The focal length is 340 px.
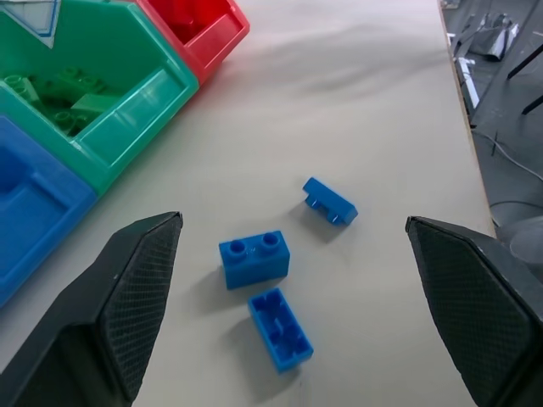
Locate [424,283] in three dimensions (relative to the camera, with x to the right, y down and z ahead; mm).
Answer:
(44, 23, 95)

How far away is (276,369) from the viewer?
0.147 meters

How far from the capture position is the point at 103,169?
182mm

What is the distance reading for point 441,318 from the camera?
8.3 centimetres

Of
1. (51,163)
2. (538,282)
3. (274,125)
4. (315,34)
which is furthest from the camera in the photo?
(315,34)

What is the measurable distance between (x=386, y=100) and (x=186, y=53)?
0.170m

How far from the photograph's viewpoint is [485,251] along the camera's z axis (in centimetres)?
7.1

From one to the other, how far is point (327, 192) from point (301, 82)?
0.491 ft

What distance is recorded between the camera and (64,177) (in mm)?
165

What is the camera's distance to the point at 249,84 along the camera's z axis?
307 mm

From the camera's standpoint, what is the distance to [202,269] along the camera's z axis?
0.182 metres

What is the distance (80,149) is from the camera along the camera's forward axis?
175 mm

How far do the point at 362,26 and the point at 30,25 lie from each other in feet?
1.106

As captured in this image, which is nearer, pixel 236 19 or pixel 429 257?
pixel 429 257

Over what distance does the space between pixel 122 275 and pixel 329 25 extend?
41.7 cm

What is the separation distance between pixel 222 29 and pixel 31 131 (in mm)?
204

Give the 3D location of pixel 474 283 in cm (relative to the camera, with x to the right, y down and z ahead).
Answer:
(4.3, 1.7, 7.0)

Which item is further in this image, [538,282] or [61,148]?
[61,148]

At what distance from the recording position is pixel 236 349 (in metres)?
0.153

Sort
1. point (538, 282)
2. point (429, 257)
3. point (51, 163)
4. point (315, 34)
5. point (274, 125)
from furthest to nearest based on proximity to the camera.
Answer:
point (315, 34) > point (274, 125) > point (51, 163) > point (429, 257) > point (538, 282)

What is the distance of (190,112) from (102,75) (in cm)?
7.5

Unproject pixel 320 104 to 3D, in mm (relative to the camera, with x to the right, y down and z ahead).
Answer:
(42, -85, 285)

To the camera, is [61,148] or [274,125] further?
[274,125]
